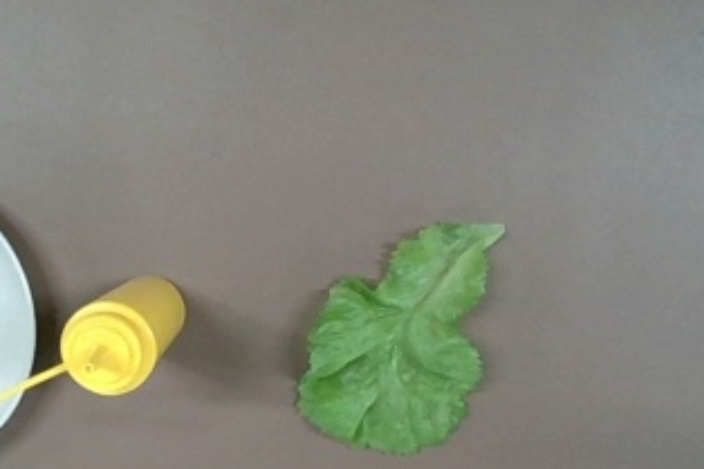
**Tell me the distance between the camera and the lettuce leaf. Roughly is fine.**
Roughly 0.57 meters.

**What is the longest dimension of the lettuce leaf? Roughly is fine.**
Roughly 0.14 meters.

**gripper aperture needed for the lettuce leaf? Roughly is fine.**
Roughly 0.10 meters.

